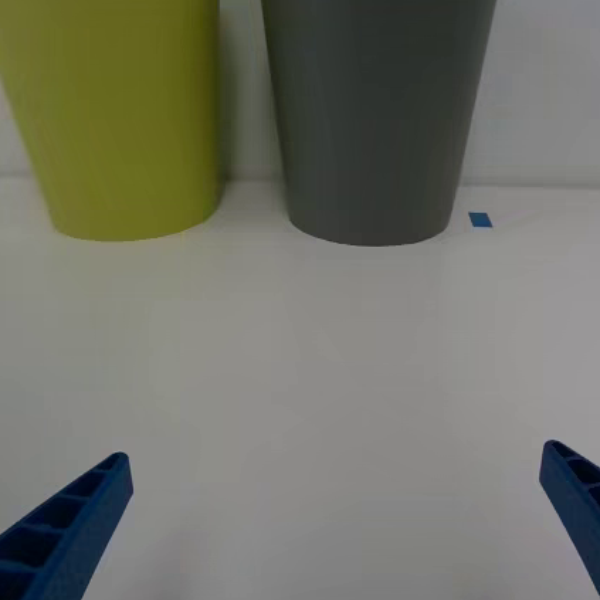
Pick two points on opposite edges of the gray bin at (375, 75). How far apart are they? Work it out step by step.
True span ≈ 16.4 cm
Edges: (274, 89), (477, 89)
Apparent span = 477 − 274 = 203 px
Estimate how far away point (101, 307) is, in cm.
38.6
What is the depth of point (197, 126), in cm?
47.5
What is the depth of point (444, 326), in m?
0.371
